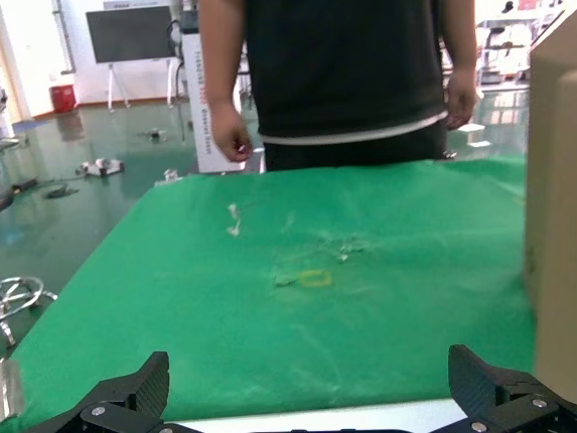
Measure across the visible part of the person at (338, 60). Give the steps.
Actual size ≈ 58.3 cm
Edges: (203, 60), (475, 60)
Size in pixels = 475 - 203 = 272 px
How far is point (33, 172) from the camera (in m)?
3.675
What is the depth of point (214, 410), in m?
0.311
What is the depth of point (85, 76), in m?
5.948
